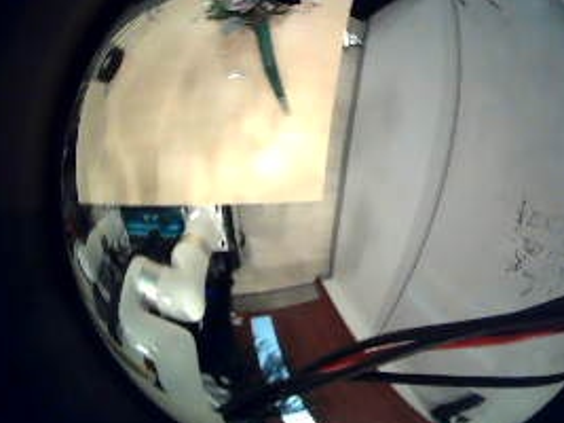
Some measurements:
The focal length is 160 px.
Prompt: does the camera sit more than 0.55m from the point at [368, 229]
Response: Yep

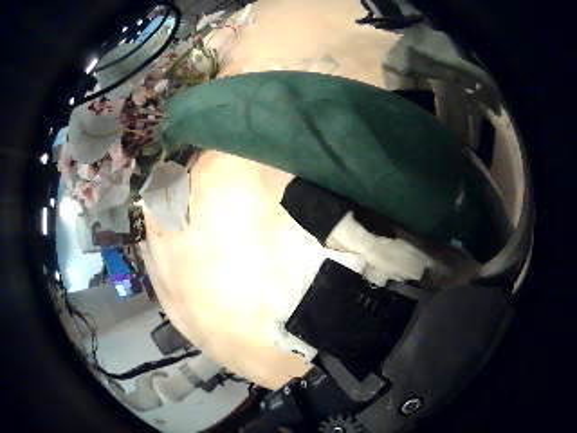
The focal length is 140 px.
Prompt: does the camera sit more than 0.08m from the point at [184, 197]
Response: Yep

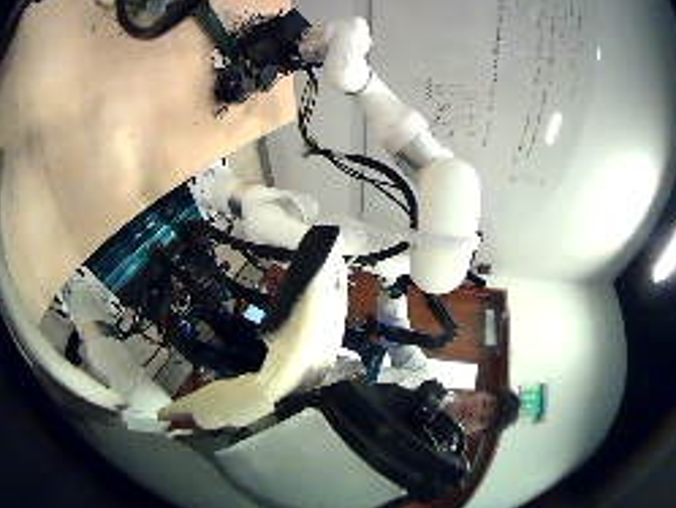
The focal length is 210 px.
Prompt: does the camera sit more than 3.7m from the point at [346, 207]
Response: Nope

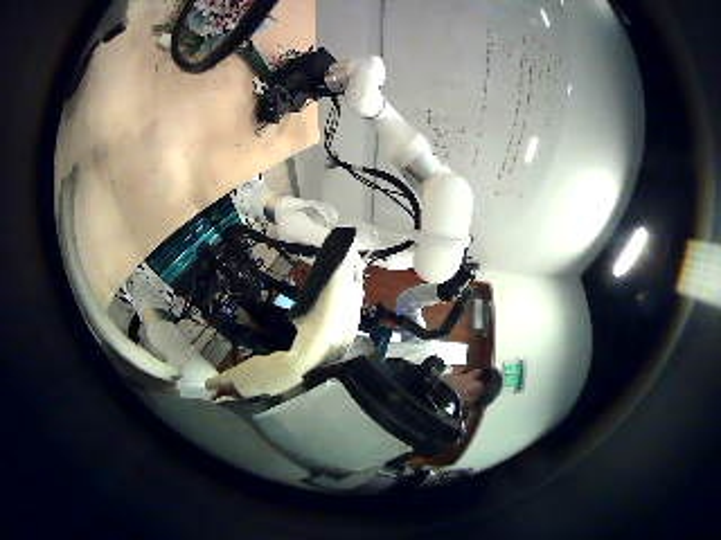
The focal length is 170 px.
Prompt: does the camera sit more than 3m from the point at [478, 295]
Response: Nope

